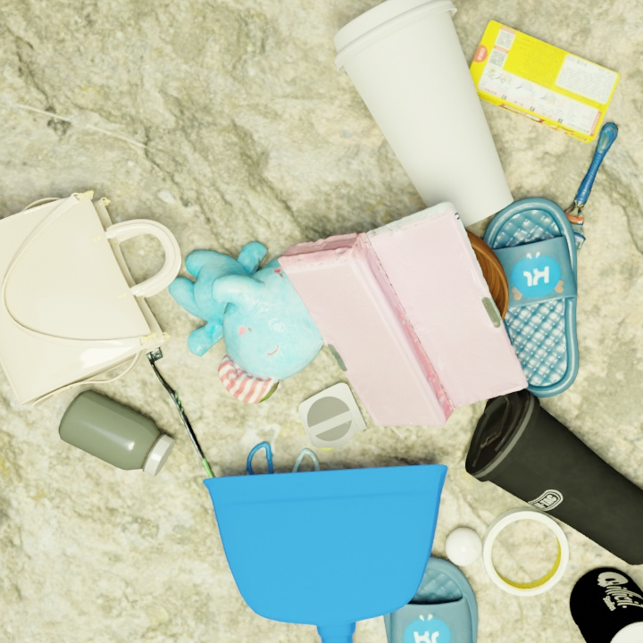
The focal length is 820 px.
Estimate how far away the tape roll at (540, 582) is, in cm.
89.8
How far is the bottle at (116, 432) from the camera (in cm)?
85.8
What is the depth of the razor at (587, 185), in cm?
88.1
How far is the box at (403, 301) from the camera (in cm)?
78.9
